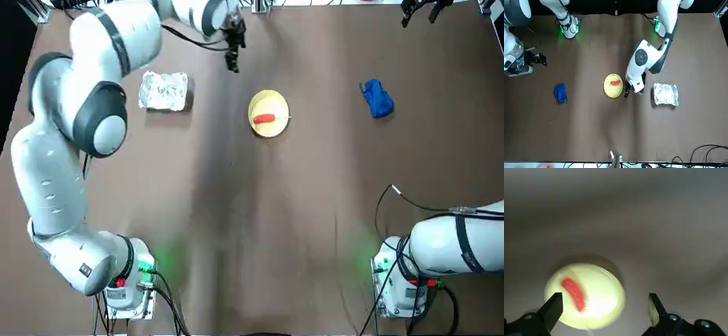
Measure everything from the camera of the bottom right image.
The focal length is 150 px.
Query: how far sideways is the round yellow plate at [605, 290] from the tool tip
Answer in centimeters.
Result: 1.6 centimeters left
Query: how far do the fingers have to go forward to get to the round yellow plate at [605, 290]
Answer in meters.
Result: around 0.204 meters
